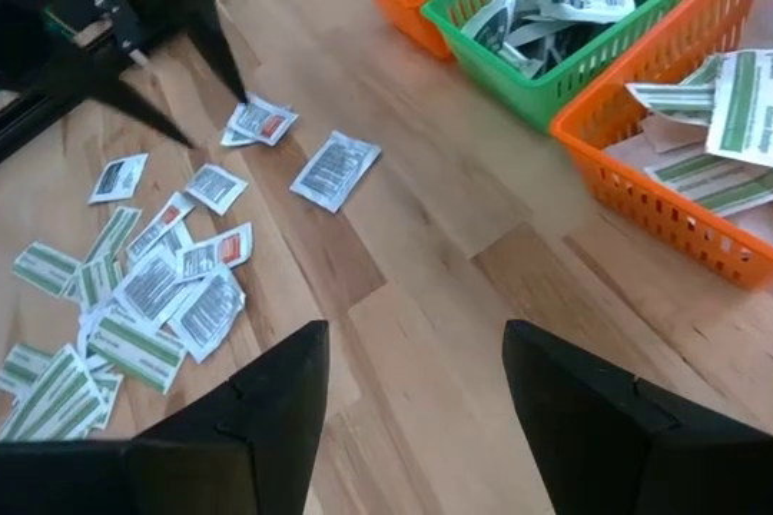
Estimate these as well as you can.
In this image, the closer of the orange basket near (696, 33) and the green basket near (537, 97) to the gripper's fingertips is the green basket.
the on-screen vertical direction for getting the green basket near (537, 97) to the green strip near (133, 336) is down
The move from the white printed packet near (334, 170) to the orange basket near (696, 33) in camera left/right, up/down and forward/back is 18.6 cm to the right, 4.9 cm up and 10.2 cm back.
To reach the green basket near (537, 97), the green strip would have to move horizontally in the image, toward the right.
